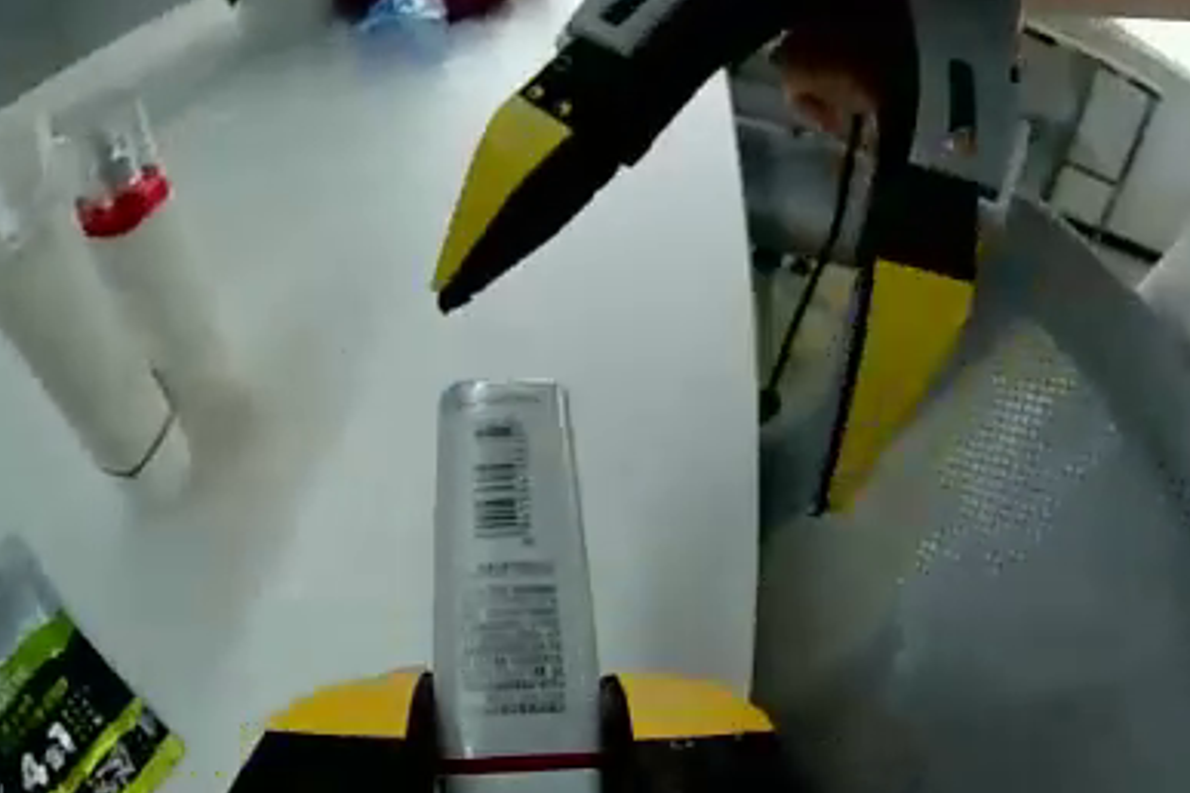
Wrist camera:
distance from camera to the red collar?

0.217 metres.

How far away does the glossy green-and-black sachet sit from the point where this was shot?

0.192 metres.

How wide is the printed label, for grasping purposes?

0.015 metres.

Which one is closer to the lens, the white plastic tube or the curved white table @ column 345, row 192, in this image?

The white plastic tube.

how far away is the printed label from the camera in this shot

0.110 metres.

